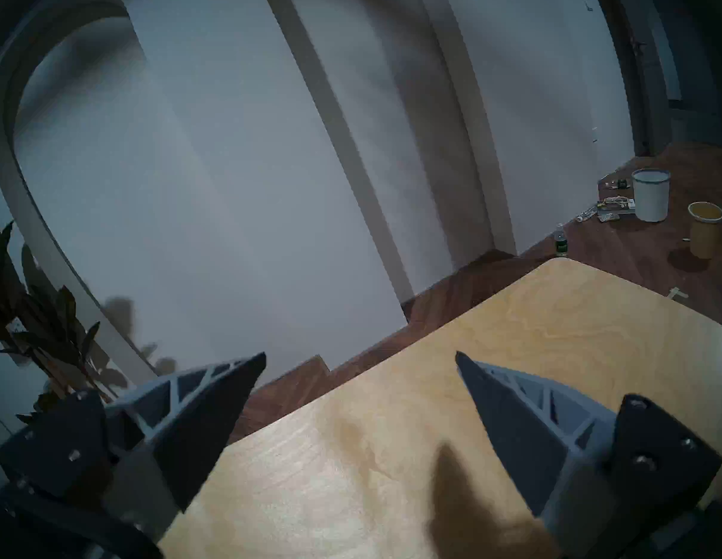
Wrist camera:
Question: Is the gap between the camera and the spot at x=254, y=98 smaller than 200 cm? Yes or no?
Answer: yes

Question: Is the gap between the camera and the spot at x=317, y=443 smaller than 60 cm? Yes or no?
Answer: yes

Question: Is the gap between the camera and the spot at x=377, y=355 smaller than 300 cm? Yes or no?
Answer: yes

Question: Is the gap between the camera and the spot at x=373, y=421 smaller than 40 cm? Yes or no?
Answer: yes

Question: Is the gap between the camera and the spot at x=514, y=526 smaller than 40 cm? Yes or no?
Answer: yes

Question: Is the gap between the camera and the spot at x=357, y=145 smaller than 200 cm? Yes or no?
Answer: yes

